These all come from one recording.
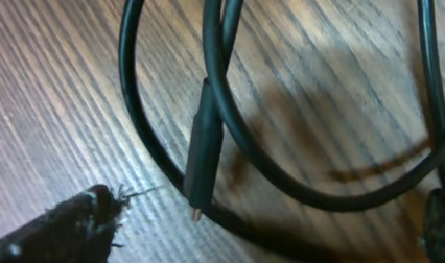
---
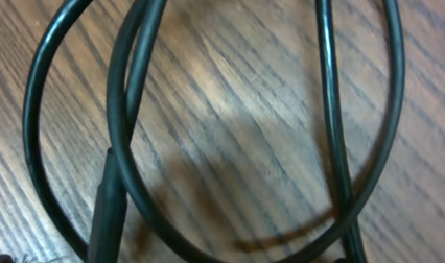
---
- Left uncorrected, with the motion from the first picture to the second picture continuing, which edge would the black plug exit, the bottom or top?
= bottom
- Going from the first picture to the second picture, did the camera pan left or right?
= right
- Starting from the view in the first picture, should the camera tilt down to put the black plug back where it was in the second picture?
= no
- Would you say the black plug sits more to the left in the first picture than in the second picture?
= no
